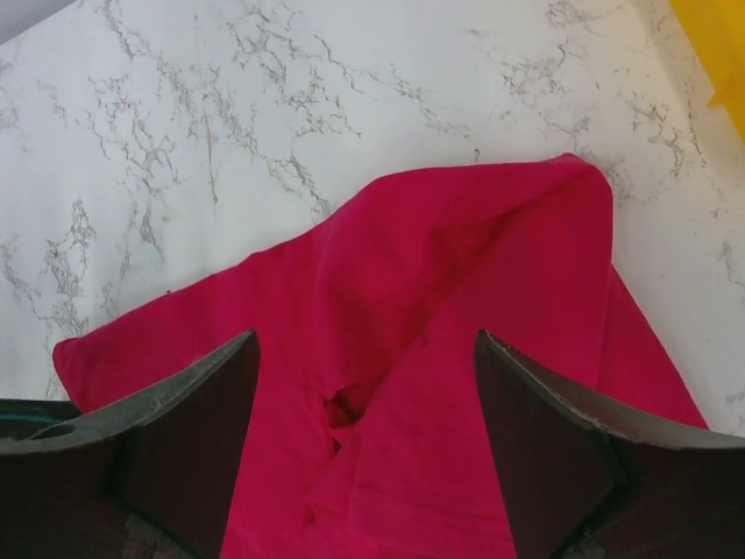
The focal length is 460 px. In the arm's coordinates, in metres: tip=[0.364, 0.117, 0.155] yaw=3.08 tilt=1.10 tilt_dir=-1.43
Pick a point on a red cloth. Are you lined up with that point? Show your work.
Red cloth: pixel (368, 459)
Spot straight below the gripper: (440, 354)
Gap right in the picture ~ -0.042 m
Gap up in the picture ~ -0.057 m
Picture right, in the arm's axes = (cos(yaw), sin(yaw)) = (cos(3.08), sin(3.08)) = (-0.998, 0.062)
Picture up, in the arm's axes = (-sin(yaw), cos(yaw)) = (-0.062, -0.998)
Move = gap right * picture right + gap up * picture up = -0.042 * (-0.998, 0.062) + (-0.057) * (-0.062, -0.998) = (0.045, 0.054) m
Goal = tip + move = (0.364, 0.117) + (0.045, 0.054) = (0.409, 0.171) m
Distance to move = sqrt(0.045**2 + 0.054**2) = 0.070 m
Lined up (within 0.02 m)? 0.070 >= 0.02, so no
